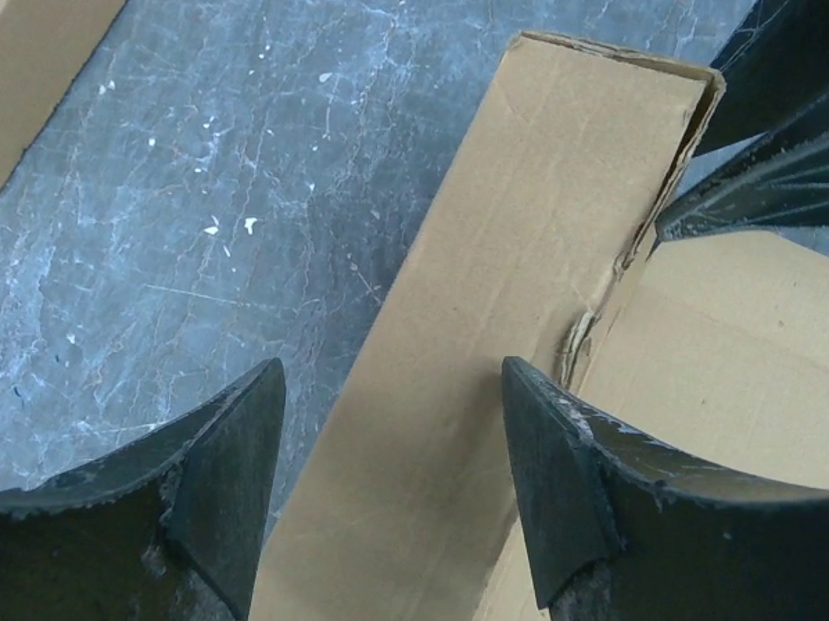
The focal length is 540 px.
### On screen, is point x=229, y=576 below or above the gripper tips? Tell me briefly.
Point x=229, y=576 appears below the gripper tips in the picture.

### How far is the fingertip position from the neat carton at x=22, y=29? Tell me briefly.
From the fingertips, the distance to the neat carton at x=22, y=29 comes to 33.1 cm.

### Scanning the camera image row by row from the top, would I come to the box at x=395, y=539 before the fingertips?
No.

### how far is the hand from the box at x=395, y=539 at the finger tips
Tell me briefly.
The gap between the jaw tips and the box at x=395, y=539 is about 4.6 cm.

